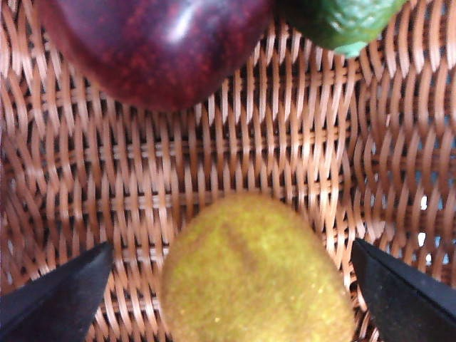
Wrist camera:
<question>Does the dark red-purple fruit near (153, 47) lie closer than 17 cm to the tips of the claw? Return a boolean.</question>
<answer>true</answer>
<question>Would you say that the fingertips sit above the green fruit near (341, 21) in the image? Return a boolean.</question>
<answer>false</answer>
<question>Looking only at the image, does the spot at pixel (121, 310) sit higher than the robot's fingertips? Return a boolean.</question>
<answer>false</answer>
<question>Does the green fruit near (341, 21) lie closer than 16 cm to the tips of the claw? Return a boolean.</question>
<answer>true</answer>
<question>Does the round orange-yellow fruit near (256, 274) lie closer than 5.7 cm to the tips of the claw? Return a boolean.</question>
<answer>true</answer>
